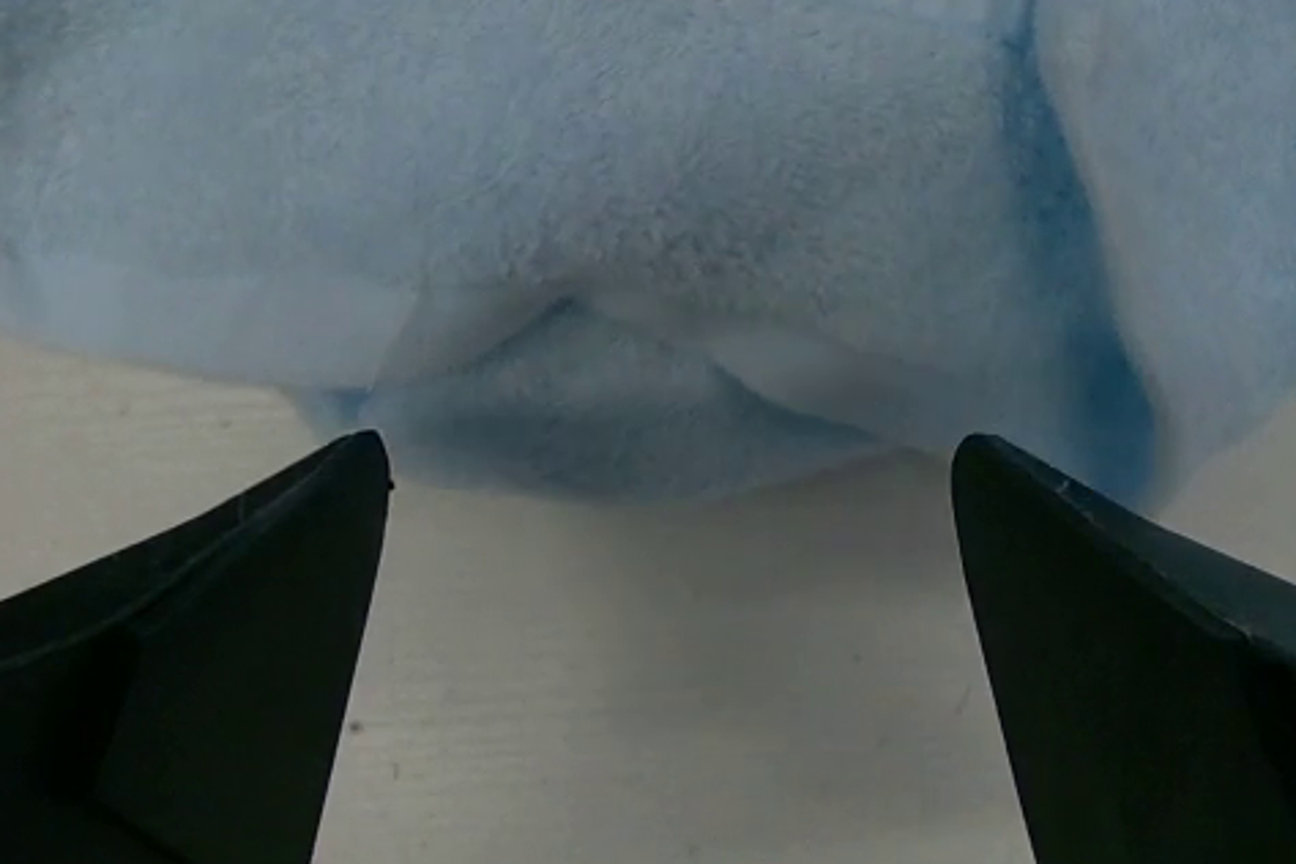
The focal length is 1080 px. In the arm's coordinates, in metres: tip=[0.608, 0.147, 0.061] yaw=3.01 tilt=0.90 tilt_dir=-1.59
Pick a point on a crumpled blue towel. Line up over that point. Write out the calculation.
Crumpled blue towel: at (602, 124)
Where the gripper would land: (691, 445)
Offset right in the picture ~ -0.010 m
Offset up in the picture ~ 0.048 m
Picture right, in the arm's axes = (cos(yaw), sin(yaw)) = (cos(3.01), sin(3.01)) = (-0.991, 0.131)
Picture up, in the arm's axes = (-sin(yaw), cos(yaw)) = (-0.131, -0.991)
Move = offset right * picture right + offset up * picture up = -0.010 * (-0.991, 0.131) + 0.048 * (-0.131, -0.991) = (0.004, -0.049) m
Target = tip + move = (0.608, 0.147) + (0.004, -0.049) = (0.612, 0.098) m
Length of the move = sqrt(0.004**2 + (-0.049)**2) = 0.049 m
Lined up before moving (within 0.02 m)? 0.049 >= 0.02, so no
